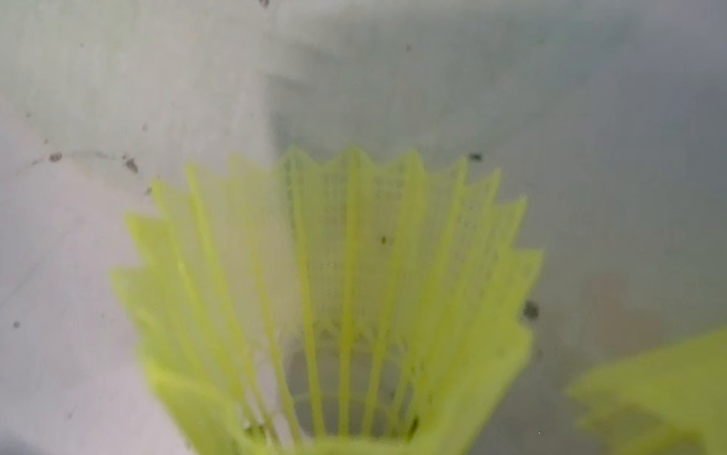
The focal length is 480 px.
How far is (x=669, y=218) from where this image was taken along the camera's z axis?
0.314 ft

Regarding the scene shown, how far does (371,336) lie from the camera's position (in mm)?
104

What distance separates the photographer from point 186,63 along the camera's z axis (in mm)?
106

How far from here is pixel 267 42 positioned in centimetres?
10.3

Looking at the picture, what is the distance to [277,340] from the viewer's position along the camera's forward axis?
0.107 meters

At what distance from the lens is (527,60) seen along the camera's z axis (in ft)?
0.314

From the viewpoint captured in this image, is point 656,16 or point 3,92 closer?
point 656,16

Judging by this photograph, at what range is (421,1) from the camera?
97mm

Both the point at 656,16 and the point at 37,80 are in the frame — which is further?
the point at 37,80

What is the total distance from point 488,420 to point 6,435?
0.121 metres

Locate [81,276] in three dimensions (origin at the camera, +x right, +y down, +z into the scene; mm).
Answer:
(-70, 11, 116)

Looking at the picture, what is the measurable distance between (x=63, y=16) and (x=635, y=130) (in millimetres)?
130

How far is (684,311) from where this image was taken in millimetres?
98

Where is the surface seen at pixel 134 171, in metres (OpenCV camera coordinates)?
(-0.055, -0.013, 0.111)

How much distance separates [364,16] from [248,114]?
1.28 inches

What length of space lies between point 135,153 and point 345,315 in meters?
0.061

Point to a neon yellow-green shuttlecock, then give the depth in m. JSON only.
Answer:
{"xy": [335, 319], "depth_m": 0.104}
